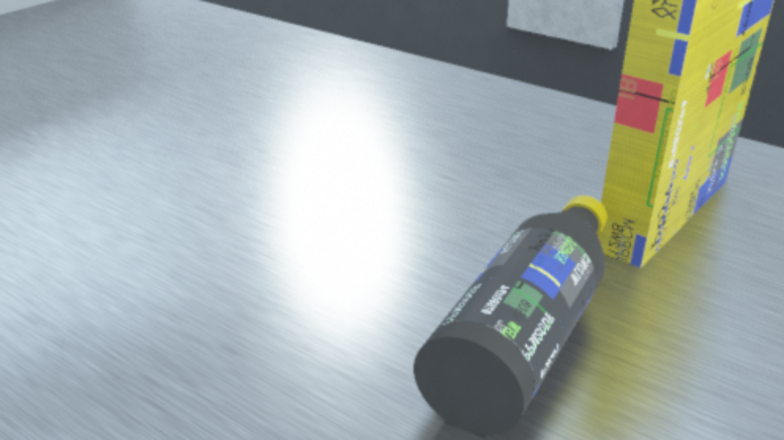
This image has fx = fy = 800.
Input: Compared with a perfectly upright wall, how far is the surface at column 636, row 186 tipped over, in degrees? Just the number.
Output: 0
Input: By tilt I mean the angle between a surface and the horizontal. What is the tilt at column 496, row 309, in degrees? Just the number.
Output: 3
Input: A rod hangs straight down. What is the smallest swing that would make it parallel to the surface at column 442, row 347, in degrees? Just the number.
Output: 0
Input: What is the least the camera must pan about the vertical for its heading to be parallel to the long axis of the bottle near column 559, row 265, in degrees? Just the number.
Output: 29
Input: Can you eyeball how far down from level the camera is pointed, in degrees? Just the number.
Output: 31
